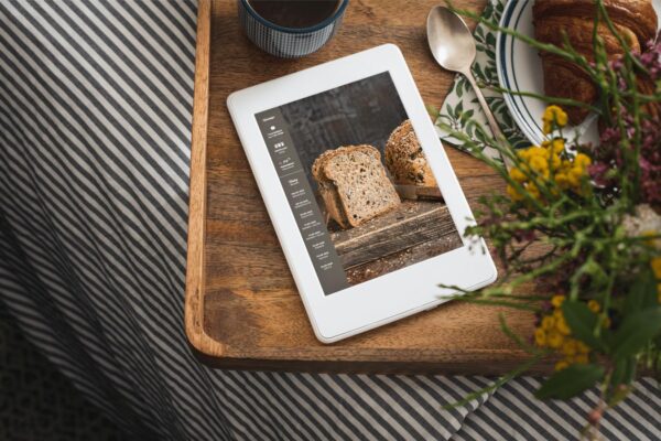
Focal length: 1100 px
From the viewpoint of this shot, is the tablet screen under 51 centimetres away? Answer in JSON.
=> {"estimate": false}
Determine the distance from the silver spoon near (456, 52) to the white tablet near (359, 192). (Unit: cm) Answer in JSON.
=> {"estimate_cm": 10.8}
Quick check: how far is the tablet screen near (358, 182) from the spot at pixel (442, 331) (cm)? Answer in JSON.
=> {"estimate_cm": 10.6}
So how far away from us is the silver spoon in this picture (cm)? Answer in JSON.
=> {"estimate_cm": 69.3}
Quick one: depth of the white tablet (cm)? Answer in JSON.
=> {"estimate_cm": 68.4}
